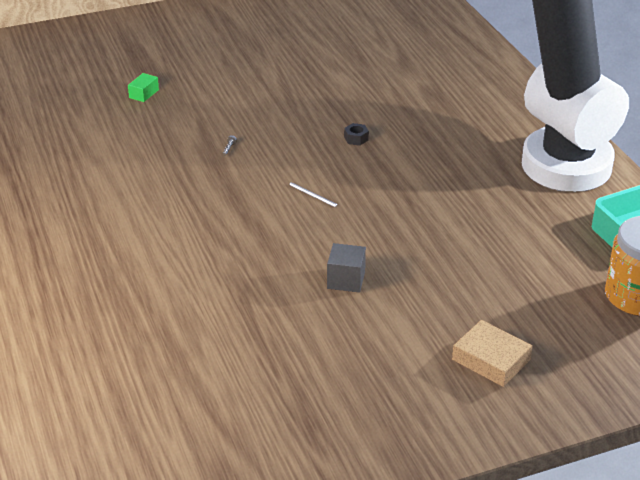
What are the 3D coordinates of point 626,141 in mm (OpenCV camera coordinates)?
(884, -284, 3521)

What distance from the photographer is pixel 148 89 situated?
74.54 inches

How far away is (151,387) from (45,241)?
32.1 centimetres

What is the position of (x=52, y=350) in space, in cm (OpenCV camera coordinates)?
(-31.8, 13.1, 145.1)

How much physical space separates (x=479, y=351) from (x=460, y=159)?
43.2cm

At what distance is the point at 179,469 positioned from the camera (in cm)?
130.4

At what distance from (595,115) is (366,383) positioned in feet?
1.68

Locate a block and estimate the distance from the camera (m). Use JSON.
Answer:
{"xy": [346, 267], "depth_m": 1.512}

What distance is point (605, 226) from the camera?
160.6 centimetres

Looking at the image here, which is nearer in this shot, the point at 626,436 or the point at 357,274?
the point at 626,436

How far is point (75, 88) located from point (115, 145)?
18.3 centimetres

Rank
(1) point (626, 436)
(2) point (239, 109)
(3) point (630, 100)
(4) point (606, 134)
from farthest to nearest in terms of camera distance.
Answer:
(3) point (630, 100) > (2) point (239, 109) > (4) point (606, 134) > (1) point (626, 436)

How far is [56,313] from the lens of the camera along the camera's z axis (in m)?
1.50

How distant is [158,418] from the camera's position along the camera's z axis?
1.36 meters

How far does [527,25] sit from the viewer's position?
13.375ft

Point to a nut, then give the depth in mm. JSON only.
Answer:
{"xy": [356, 134], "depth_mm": 1790}

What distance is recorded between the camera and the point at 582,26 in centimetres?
155.1

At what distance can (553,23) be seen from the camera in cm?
154.6

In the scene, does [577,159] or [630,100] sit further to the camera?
[630,100]
